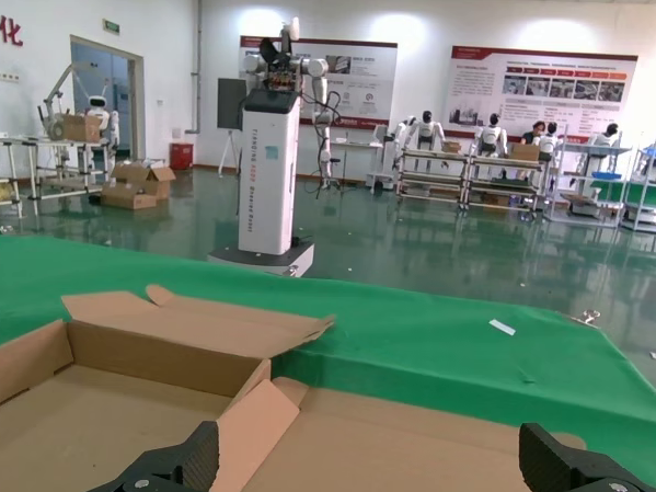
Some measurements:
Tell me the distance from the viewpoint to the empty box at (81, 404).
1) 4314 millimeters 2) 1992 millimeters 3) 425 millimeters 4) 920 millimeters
3)
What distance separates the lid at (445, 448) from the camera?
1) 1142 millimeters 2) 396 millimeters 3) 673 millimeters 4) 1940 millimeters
2)
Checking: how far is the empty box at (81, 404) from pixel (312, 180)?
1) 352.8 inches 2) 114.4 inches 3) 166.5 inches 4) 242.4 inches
4)
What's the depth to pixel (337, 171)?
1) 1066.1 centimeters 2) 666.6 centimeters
2)
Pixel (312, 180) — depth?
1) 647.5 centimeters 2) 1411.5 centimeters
1)
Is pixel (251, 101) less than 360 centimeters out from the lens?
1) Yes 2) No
1)
